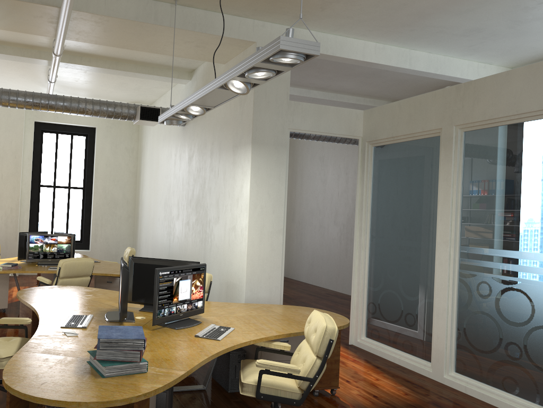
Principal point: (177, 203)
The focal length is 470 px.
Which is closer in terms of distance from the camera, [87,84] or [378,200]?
[378,200]

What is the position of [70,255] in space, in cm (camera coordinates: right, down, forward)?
(-194, 93, 852)

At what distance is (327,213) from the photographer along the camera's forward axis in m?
12.3

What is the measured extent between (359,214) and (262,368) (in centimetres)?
369

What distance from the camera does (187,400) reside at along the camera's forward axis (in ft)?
14.8

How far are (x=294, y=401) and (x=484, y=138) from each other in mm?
3630

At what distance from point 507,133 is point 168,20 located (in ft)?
13.2

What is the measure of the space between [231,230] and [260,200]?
688mm

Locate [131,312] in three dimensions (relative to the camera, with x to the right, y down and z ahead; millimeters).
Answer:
(-467, 1107, 4801)

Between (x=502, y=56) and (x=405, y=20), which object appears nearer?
(x=405, y=20)

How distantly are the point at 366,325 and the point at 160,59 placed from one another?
5.42m

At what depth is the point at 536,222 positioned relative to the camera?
4548mm

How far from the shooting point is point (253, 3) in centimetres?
587

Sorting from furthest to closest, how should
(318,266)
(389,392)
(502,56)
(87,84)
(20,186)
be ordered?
(318,266) > (20,186) > (87,84) > (502,56) > (389,392)

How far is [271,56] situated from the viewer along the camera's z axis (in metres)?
3.20

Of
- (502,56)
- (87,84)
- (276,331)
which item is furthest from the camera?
(87,84)

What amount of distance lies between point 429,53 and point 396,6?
76.4 inches

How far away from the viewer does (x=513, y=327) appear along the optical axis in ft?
15.4

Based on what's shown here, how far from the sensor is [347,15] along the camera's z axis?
19.9 feet

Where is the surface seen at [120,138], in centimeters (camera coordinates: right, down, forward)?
(-155, -178, 1278)

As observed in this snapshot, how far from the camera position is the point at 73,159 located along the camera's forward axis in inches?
797

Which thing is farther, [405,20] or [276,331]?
[405,20]

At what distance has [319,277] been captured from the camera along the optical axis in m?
12.5
